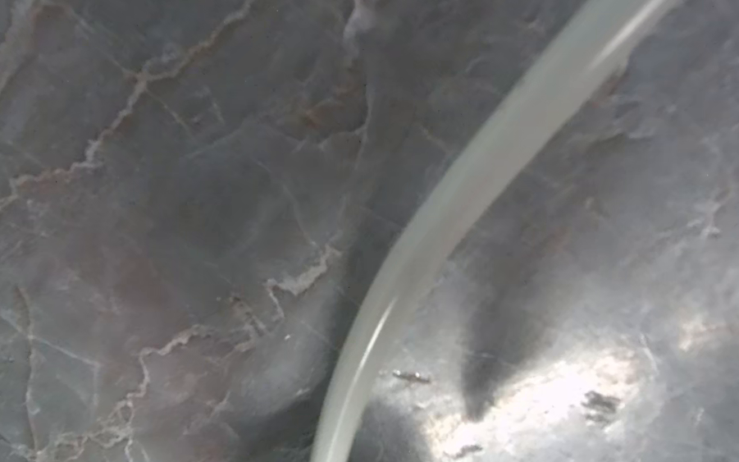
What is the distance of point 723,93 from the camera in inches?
3.23

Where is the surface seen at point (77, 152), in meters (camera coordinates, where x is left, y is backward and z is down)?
(0.055, -0.102, -0.014)

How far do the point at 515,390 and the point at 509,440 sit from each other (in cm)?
1.1

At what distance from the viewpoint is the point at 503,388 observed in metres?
0.107

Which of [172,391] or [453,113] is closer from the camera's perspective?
[453,113]

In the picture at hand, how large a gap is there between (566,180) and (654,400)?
0.143 ft

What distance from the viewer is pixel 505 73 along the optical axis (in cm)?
8.5

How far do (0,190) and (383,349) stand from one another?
8.2cm

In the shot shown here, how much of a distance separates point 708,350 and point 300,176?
76 millimetres

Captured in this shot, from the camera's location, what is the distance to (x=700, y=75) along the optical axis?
82 millimetres

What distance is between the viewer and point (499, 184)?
92 mm

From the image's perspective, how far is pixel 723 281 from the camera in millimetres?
93

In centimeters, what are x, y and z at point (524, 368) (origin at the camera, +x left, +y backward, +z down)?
(-2.9, -10.4, 2.4)

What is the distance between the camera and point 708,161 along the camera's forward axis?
0.086 metres

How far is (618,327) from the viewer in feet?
0.322

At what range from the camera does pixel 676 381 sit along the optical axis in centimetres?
10.1

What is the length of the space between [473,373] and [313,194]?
0.145 ft

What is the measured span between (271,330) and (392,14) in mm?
60

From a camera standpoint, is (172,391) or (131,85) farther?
(172,391)

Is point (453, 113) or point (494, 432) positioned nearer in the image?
point (453, 113)

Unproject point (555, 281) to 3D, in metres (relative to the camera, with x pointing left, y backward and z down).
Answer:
(-0.032, -0.097, 0.008)
